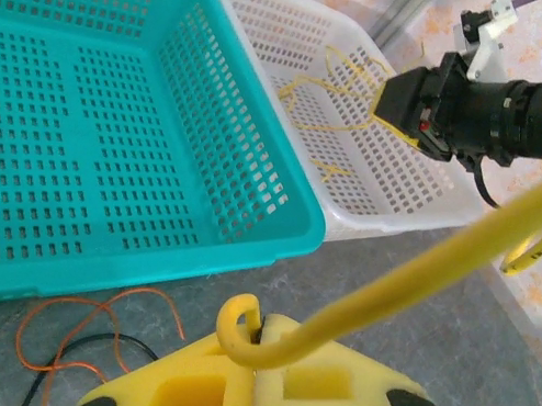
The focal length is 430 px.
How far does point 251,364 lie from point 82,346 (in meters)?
0.261

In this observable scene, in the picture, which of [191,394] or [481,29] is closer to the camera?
[191,394]

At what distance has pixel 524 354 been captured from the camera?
56.6 cm

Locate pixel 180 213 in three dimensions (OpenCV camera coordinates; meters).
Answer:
(-0.081, 0.009, 0.386)

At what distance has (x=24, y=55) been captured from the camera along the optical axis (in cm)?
38.6

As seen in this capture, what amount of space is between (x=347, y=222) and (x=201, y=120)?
17.7 cm

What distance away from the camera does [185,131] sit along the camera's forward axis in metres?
0.430

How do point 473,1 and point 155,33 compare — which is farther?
point 473,1

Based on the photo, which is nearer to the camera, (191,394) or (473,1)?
(191,394)

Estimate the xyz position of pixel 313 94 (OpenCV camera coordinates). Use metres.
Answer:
(0.062, -0.161, 0.637)

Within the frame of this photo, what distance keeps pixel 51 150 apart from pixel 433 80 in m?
0.319

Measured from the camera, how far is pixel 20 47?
0.389m

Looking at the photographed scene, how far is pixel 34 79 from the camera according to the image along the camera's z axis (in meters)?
0.377

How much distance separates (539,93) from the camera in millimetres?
306

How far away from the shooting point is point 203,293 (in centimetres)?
35.9

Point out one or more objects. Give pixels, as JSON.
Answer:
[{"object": "yellow cable", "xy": [427, 266]}]

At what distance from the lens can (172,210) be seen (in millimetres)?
383

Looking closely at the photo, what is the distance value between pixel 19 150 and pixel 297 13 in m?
0.394
